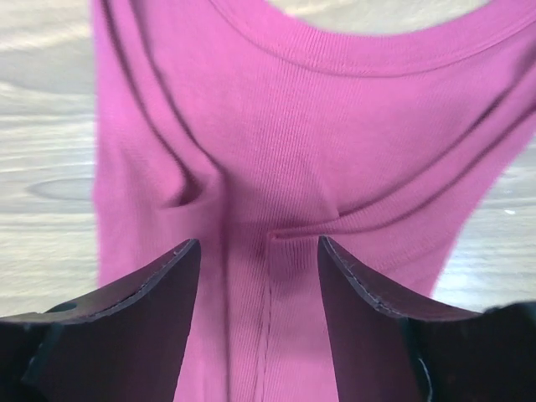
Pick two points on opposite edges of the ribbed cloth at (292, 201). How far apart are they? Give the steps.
Actual size ~ 21.1 cm
Edges: (95, 201), (478, 201)
Apparent size = 478 - 95 = 383 px
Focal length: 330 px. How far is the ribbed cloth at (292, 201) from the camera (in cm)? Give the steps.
Distance = focal length * actual size / apparent size = 330 * 21.1 / 383 = 18.2 cm
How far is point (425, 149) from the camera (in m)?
0.169
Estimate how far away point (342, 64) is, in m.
0.167
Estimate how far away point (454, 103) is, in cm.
16.5
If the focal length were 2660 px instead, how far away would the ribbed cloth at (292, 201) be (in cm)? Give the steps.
Distance = focal length * actual size / apparent size = 2660 * 21.1 / 383 = 146.5 cm
